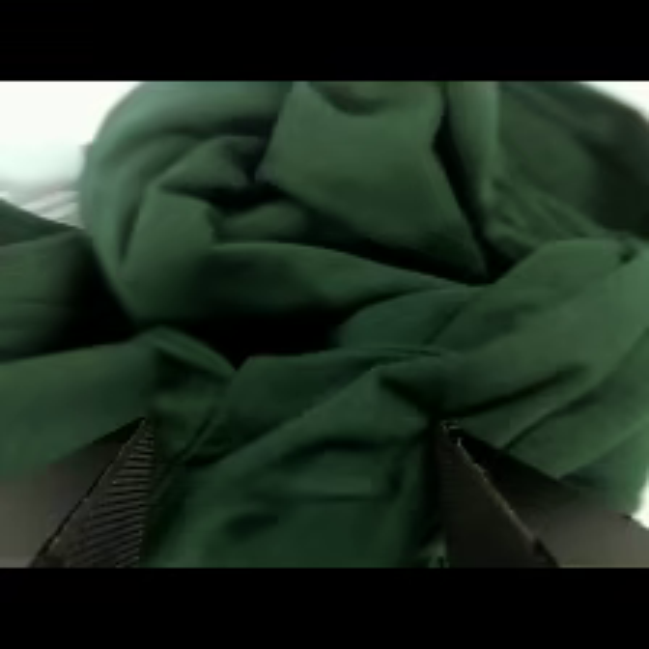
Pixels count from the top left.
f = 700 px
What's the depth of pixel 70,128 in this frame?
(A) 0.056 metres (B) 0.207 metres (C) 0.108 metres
B
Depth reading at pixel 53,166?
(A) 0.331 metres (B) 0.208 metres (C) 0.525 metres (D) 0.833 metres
B
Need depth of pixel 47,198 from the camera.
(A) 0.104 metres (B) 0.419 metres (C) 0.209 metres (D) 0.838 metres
C
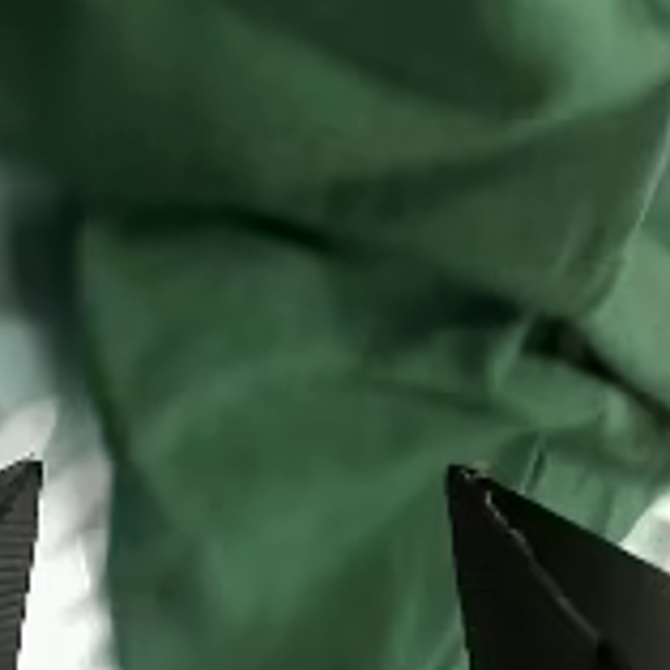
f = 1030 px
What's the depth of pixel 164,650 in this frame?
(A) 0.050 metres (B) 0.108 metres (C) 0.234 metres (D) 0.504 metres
C
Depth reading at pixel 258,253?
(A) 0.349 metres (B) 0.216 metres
B
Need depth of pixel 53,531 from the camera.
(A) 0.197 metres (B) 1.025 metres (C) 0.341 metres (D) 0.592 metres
A
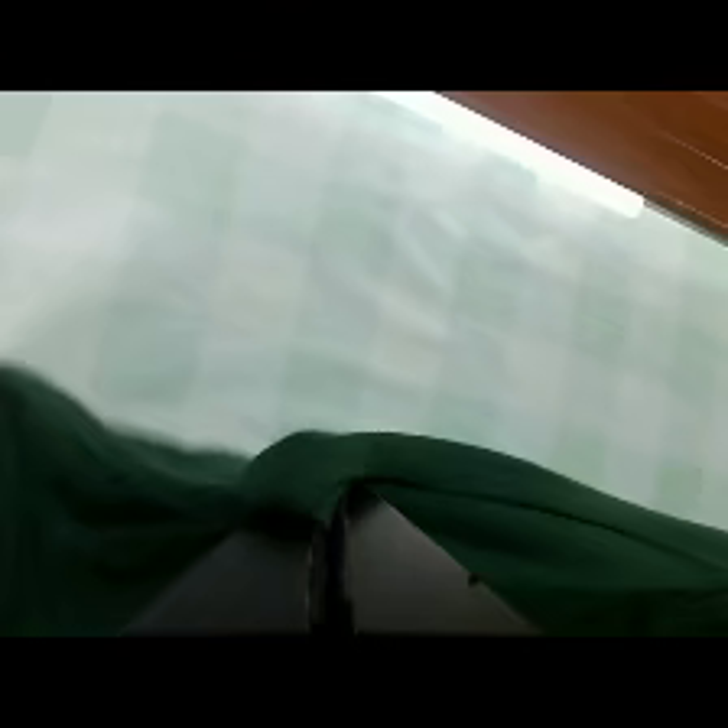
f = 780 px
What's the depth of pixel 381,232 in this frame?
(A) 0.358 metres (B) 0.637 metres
A
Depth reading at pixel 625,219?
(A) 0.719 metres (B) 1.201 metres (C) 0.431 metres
C
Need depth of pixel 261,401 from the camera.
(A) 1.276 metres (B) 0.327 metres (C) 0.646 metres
B
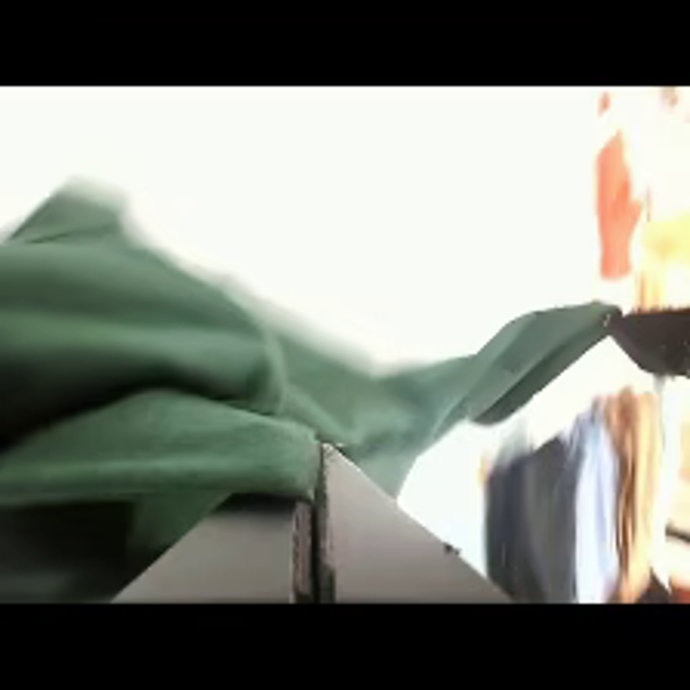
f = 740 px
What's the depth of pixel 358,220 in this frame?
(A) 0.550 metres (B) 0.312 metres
A
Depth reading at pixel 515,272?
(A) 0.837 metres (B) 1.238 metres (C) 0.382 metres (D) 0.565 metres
A
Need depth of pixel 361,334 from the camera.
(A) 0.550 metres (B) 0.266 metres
A
